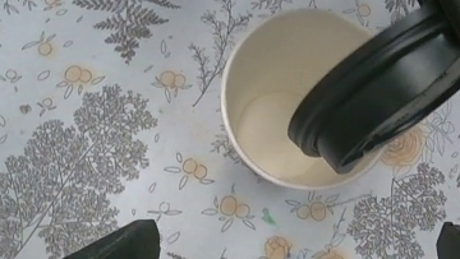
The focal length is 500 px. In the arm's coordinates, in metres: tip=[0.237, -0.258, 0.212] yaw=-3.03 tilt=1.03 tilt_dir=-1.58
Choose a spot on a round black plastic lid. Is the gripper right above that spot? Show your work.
Round black plastic lid: pixel (410, 68)
Where the gripper would land: (244, 241)
Offset right in the image ≈ 0.034 m
Offset up in the image ≈ 0.052 m
Image right, in the arm's axes = (cos(yaw), sin(yaw)) = (cos(-3.03), sin(-3.03)) = (-0.994, -0.111)
Image up, in the arm's axes = (-sin(yaw), cos(yaw)) = (0.111, -0.994)
Move = offset right × image right + offset up × image up = 0.034 × (-0.994, -0.111) + 0.052 × (0.111, -0.994) = (-0.028, -0.055) m
New position = tip + move = (0.237, -0.258) + (-0.028, -0.055) = (0.209, -0.313) m
Length of the move = √((-0.028)² + (-0.055)²) = 0.062 m
Lined up (within 0.02 m)? 0.062 ≥ 0.02, so no
